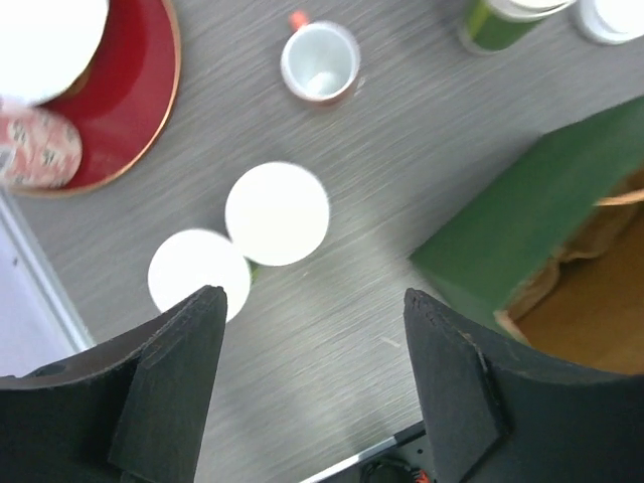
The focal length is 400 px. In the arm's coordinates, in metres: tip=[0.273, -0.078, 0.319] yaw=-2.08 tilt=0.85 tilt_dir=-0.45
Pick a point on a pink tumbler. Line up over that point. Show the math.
Pink tumbler: pixel (35, 146)
Spot straight below the gripper: (335, 252)
Offset right in the image ≈ -0.293 m
Offset up in the image ≈ 0.108 m
Image right, in the arm's axes = (cos(yaw), sin(yaw)) = (cos(-2.08), sin(-2.08)) = (-0.487, -0.873)
Image up, in the arm's axes = (-sin(yaw), cos(yaw)) = (0.873, -0.487)
Move = offset right × image right + offset up × image up = -0.293 × (-0.487, -0.873) + 0.108 × (0.873, -0.487) = (0.237, 0.203) m
Goal = tip + move = (0.273, -0.078) + (0.237, 0.203) = (0.510, 0.125) m
Distance to move = √(0.237² + 0.203²) = 0.312 m
Lined up before the move (within 0.02 m)? 0.312 ≥ 0.02, so no
